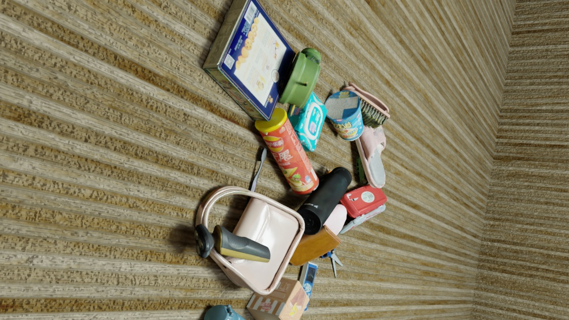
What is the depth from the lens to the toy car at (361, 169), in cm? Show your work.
Opposite edges: (357, 157), (364, 183)
Actual size across the view: about 8.2 cm
Size in the image = sqrt((364 - 357)^2 + (183 - 157)^2) = 27 px
Focal length: about 500 px
Depth = focal length * actual size / size in the image = 500 * 8.2 / 27 = 151.9 cm
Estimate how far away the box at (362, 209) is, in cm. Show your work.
Opposite edges: (339, 233), (385, 207)
Actual size across the view: about 15.7 cm
Size in the image = sqrt((385 - 339)^2 + (233 - 207)^2) = 53 px
Depth = focal length * actual size / size in the image = 500 * 15.7 / 53 = 148.1 cm
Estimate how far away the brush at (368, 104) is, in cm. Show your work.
Opposite edges: (344, 86), (382, 124)
Actual size across the view: about 14.7 cm
Size in the image = sqrt((382 - 344)^2 + (124 - 86)^2) = 54 px
Depth = focal length * actual size / size in the image = 500 * 14.7 / 54 = 136.1 cm
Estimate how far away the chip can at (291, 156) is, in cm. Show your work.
Opposite edges: (271, 116), (314, 190)
Actual size across the view: about 19.2 cm
Size in the image = sqrt((314 - 271)^2 + (190 - 116)^2) = 86 px
Depth = focal length * actual size / size in the image = 500 * 19.2 / 86 = 111.6 cm
